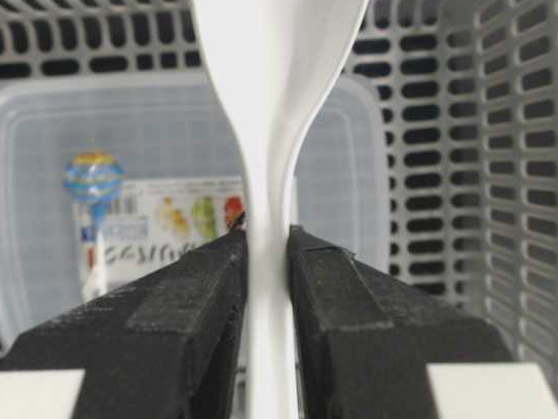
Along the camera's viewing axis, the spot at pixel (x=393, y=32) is 16.0 inches out.
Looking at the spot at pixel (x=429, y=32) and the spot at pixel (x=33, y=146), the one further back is the spot at pixel (x=429, y=32).
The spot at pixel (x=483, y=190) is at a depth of 16.0 inches.
